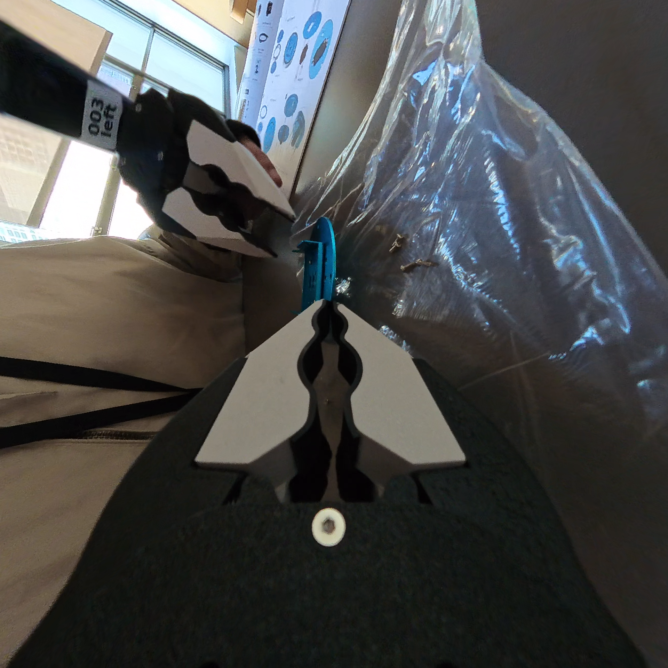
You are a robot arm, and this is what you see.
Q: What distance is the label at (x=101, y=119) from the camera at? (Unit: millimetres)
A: 200 millimetres
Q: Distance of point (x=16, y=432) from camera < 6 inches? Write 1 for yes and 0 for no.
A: 0
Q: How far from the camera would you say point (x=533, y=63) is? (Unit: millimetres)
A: 94 millimetres
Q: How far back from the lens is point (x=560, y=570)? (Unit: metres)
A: 0.047 metres
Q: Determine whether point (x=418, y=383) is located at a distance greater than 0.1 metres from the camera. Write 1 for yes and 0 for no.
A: 0
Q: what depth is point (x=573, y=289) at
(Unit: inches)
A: 3.1 inches
